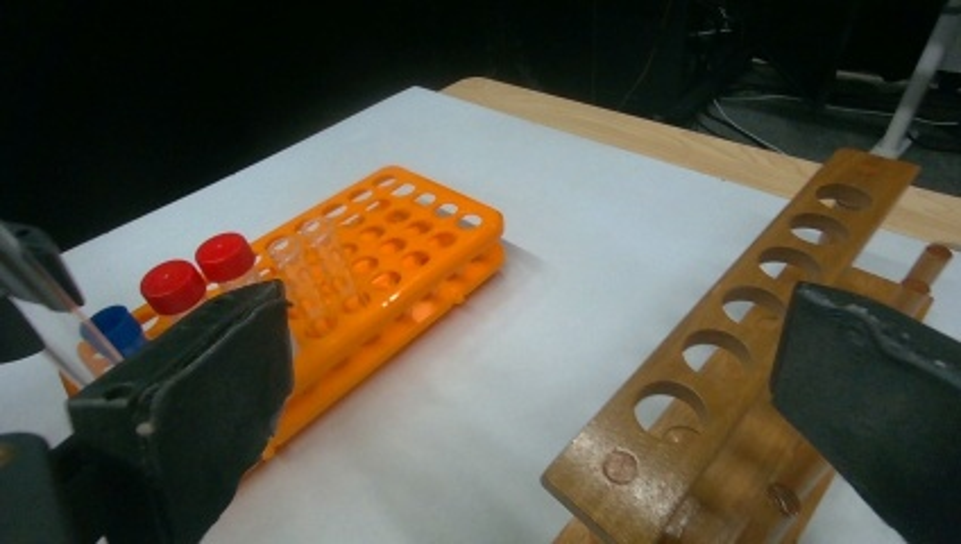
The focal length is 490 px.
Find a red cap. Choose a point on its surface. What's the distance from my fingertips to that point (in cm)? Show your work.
Where the fingertips would meet: at (518, 299), depth ≈ 11.2 cm
Red cap: at (225, 255), depth ≈ 19.6 cm
Forward = object depth - fingertip depth = 19.6 - 11.2 = 8.4 cm
Right of the fingertips ≈ -11.0 cm
Down from the fingertips ≈ -1.3 cm
Straight-line distance = sqrt(forward^2 + right^2 + down^2) = sqrt(8.4^2 + (-11.0)^2 + (-1.3)^2) = 13.9 cm
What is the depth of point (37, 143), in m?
0.757
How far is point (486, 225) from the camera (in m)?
0.310
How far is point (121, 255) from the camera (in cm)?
42.5
